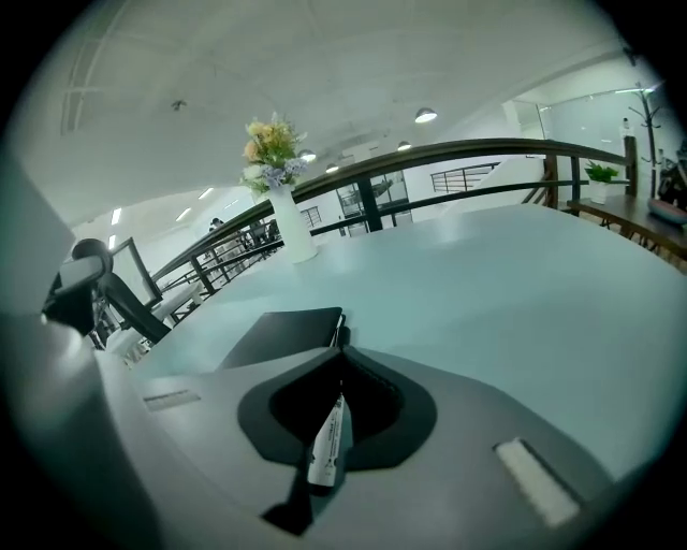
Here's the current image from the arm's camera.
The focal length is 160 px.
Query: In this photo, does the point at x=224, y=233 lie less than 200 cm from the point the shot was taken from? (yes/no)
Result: yes
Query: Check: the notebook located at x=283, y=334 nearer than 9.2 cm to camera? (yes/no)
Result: no
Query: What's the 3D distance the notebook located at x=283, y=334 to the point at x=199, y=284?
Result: about 132.4 cm
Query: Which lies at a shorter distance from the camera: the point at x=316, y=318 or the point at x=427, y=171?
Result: the point at x=316, y=318
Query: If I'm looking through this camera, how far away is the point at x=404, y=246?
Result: about 37.2 cm
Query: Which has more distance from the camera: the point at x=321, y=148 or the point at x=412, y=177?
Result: the point at x=412, y=177
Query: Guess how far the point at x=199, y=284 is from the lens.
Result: about 101.1 cm
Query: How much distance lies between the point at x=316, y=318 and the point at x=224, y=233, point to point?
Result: about 104.5 cm
